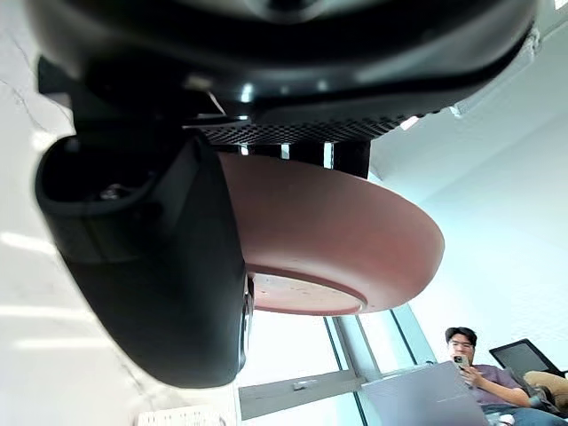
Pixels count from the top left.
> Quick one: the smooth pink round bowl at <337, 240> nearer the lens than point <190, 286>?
No
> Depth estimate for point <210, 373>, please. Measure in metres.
The camera is 0.069 metres from point <210, 373>.
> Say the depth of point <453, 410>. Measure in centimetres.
The depth is 91.4 centimetres.
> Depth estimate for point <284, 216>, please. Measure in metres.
Point <284, 216> sits about 0.074 metres away.
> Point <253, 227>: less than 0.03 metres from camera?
No
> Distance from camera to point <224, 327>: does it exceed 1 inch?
Yes
